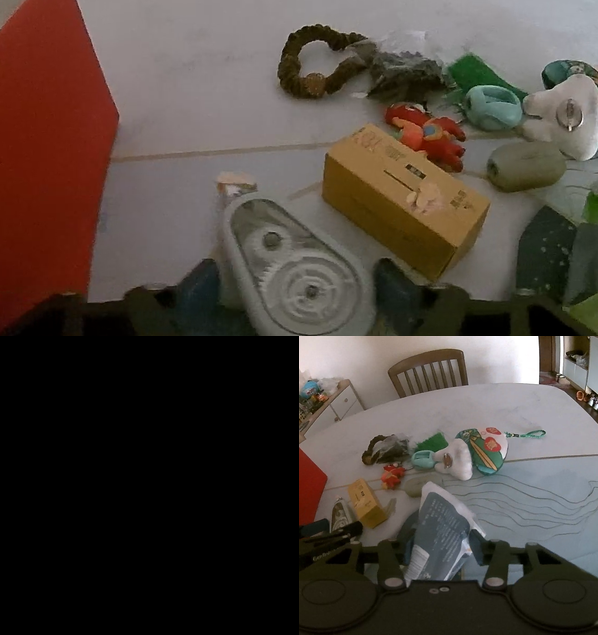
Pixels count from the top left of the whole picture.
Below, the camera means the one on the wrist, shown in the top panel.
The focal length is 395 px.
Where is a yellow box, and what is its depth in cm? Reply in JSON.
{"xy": [406, 201], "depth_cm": 15.2}
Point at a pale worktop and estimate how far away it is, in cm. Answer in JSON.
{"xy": [206, 44], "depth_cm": 28.4}
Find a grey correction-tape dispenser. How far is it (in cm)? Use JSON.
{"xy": [295, 280], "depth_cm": 14.0}
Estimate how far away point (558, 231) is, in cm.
17.5
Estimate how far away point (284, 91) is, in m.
0.244
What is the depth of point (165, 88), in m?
0.250
